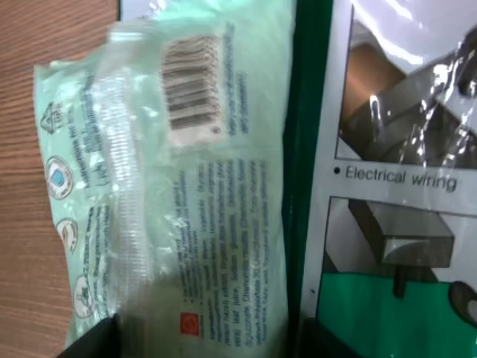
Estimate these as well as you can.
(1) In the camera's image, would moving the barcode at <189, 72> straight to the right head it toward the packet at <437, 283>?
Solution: yes
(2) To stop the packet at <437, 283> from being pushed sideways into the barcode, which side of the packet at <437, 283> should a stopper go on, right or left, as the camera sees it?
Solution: left
